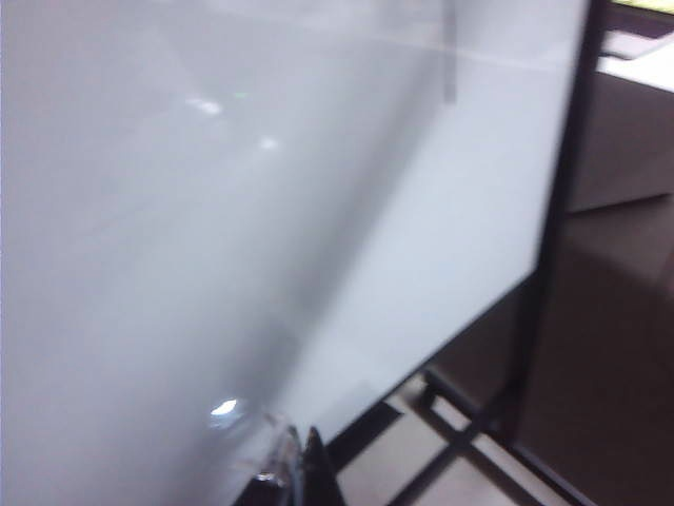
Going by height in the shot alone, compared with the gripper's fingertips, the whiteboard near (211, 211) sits higher.
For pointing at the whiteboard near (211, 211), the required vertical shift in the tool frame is down.
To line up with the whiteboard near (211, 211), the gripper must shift left.
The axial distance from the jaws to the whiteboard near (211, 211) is 22cm.
